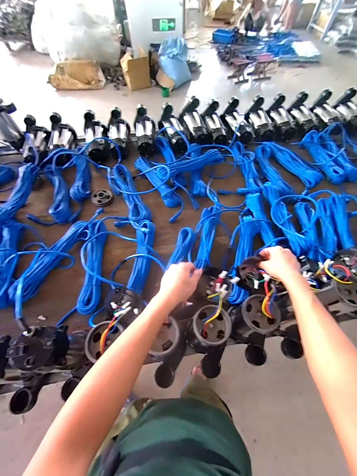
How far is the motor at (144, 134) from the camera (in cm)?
111.2
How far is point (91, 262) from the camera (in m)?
0.70
